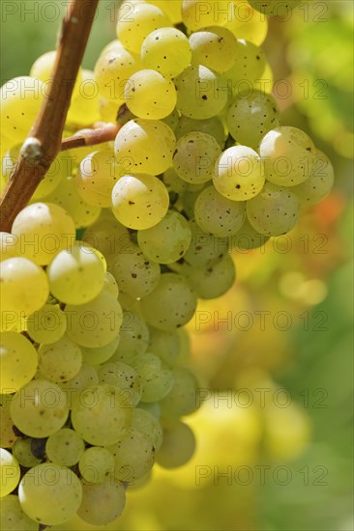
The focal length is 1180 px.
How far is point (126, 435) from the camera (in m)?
0.306
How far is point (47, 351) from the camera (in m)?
0.293
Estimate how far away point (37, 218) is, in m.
0.283
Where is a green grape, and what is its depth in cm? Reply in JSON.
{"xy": [43, 232], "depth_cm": 28.4}
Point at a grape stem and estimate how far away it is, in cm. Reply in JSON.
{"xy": [91, 136], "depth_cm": 31.2}
